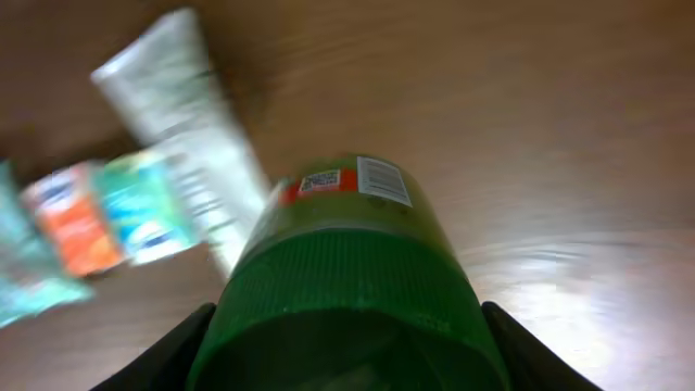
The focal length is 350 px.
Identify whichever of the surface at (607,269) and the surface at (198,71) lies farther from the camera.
the surface at (607,269)
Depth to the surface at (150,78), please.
0.222 m
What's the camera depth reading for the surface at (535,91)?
0.238 m
